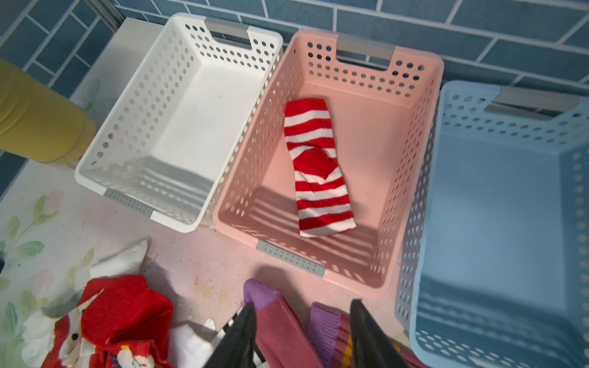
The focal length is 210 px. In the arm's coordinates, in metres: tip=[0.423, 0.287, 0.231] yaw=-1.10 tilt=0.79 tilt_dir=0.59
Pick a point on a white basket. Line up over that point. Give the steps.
White basket: pixel (133, 105)
Going straight down, the gripper lands at: (315, 277)
Gap right in the image ≈ -0.279 m
Gap up in the image ≈ 0.237 m
Image right, in the arm's axes = (cos(yaw), sin(yaw)) = (cos(-1.10), sin(-1.10)) = (0.454, -0.891)
Image up, in the arm's axes = (-sin(yaw), cos(yaw)) = (0.891, 0.454)
Move = gap right × image right + gap up × image up = -0.279 × (0.454, -0.891) + 0.237 × (0.891, 0.454) = (0.085, 0.356) m
Target = tip + move = (0.423, 0.287) + (0.085, 0.356) = (0.508, 0.643) m
Distance to move = √(0.085² + 0.356²) = 0.366 m
Already lined up (within 0.02 m)? 0.366 ≥ 0.02, so no
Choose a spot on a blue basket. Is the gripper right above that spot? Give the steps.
Blue basket: pixel (510, 127)
Going straight down, the gripper lands at: (315, 277)
Gap right in the image ≈ 0.271 m
Gap up in the image ≈ 0.185 m
Image right, in the arm's axes = (cos(yaw), sin(yaw)) = (cos(-1.10), sin(-1.10)) = (0.454, -0.891)
Image up, in the arm's axes = (-sin(yaw), cos(yaw)) = (0.891, 0.454)
Move = gap right × image right + gap up × image up = 0.271 × (0.454, -0.891) + 0.185 × (0.891, 0.454) = (0.288, -0.157) m
Target = tip + move = (0.423, 0.287) + (0.288, -0.157) = (0.711, 0.130) m
Distance to move = √(0.288² + (-0.157)²) = 0.328 m
Lined up (within 0.02 m)? 0.328 ≥ 0.02, so no
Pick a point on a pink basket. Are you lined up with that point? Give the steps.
Pink basket: pixel (411, 178)
Going straight down, the gripper lands at: (315, 277)
Gap right in the image ≈ 0.118 m
Gap up in the image ≈ 0.108 m
Image right, in the arm's axes = (cos(yaw), sin(yaw)) = (cos(-1.10), sin(-1.10)) = (0.454, -0.891)
Image up, in the arm's axes = (-sin(yaw), cos(yaw)) = (0.891, 0.454)
Move = gap right × image right + gap up × image up = 0.118 × (0.454, -0.891) + 0.108 × (0.891, 0.454) = (0.150, -0.056) m
Target = tip + move = (0.423, 0.287) + (0.150, -0.056) = (0.573, 0.231) m
Distance to move = √(0.150² + (-0.056)²) = 0.160 m
Lined up (within 0.02 m)? 0.160 ≥ 0.02, so no
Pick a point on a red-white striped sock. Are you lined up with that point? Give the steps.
Red-white striped sock: pixel (318, 172)
Going straight down, the gripper lands at: (315, 277)
Gap right in the image ≈ 0.009 m
Gap up in the image ≈ 0.141 m
Image right, in the arm's axes = (cos(yaw), sin(yaw)) = (cos(-1.10), sin(-1.10)) = (0.454, -0.891)
Image up, in the arm's axes = (-sin(yaw), cos(yaw)) = (0.891, 0.454)
Move = gap right × image right + gap up × image up = 0.009 × (0.454, -0.891) + 0.141 × (0.891, 0.454) = (0.130, 0.056) m
Target = tip + move = (0.423, 0.287) + (0.130, 0.056) = (0.553, 0.343) m
Distance to move = √(0.130² + 0.056²) = 0.142 m
Lined up (within 0.02 m)? 0.142 ≥ 0.02, so no
